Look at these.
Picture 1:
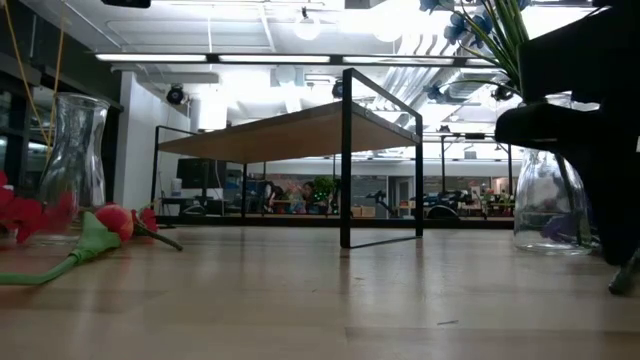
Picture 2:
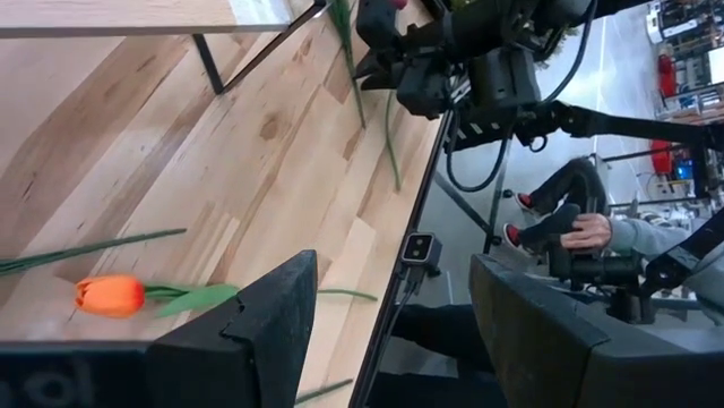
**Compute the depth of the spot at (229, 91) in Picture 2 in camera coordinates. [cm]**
38.9

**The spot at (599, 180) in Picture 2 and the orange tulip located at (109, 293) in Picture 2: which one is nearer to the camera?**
orange tulip located at (109, 293) in Picture 2

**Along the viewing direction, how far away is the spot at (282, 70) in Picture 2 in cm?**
43.6

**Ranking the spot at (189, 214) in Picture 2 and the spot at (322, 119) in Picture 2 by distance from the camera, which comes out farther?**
spot at (322, 119) in Picture 2

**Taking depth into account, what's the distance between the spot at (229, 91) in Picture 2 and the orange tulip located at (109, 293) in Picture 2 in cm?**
22.6

